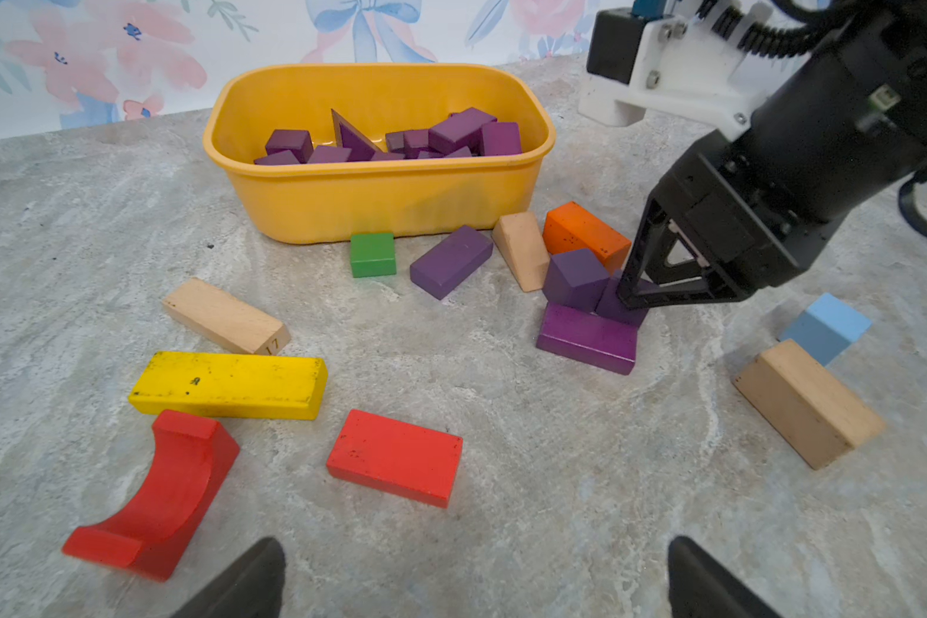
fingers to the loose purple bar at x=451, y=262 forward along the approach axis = 215 mm
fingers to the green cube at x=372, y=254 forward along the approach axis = 217 mm
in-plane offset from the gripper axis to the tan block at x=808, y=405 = Right: 184 mm and down: 48 mm
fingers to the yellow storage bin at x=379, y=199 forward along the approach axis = 226 mm
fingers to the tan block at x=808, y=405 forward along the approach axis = 116 mm
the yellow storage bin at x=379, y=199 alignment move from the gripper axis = Left: 69 mm and up: 36 mm
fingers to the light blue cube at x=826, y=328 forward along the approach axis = 165 mm
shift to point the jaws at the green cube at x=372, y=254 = Left: 76 mm and up: 1 mm
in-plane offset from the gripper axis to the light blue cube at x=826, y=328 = Right: 225 mm and down: 29 mm
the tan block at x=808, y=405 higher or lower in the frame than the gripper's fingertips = Higher
